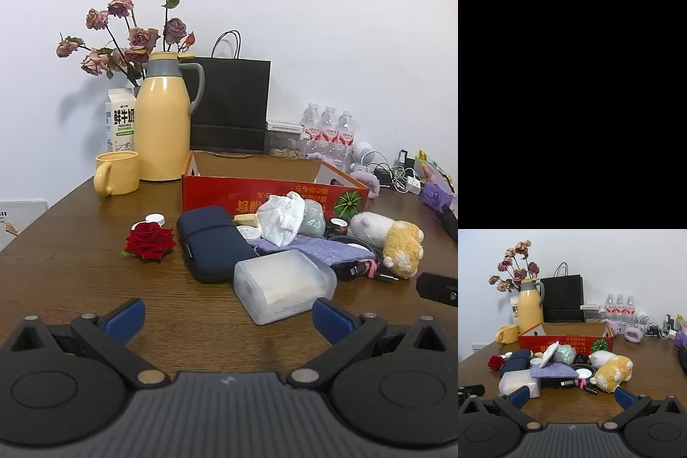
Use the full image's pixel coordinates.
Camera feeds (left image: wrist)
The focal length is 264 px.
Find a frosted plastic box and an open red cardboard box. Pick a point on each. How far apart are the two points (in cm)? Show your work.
Frosted plastic box: at (282, 283), depth ≈ 22.5 cm
Open red cardboard box: at (266, 195), depth ≈ 40.5 cm
Gap across the image ≈ 10.4 cm
Depth gap = 40.5 − 22.5 = 18.0 cm
Total distance = √(gap across the image² + depth gap²) = √(10.4² + 18.0²) = 20.8 cm
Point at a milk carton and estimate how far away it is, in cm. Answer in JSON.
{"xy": [120, 121], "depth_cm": 59.7}
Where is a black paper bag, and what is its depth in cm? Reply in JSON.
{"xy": [230, 103], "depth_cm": 65.4}
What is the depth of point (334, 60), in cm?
67.5
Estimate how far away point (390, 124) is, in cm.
77.5
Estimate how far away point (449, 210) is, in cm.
49.0
